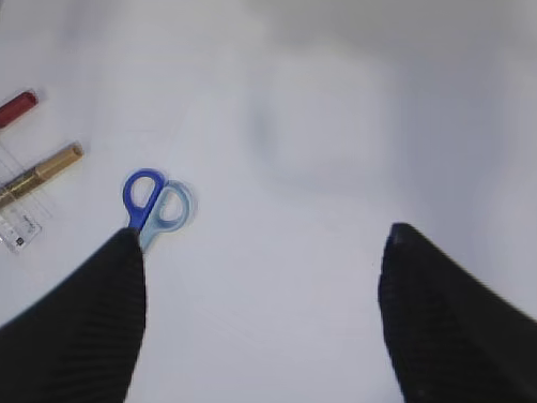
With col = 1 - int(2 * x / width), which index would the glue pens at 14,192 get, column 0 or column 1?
Column 1.

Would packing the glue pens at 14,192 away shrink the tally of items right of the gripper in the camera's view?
No.

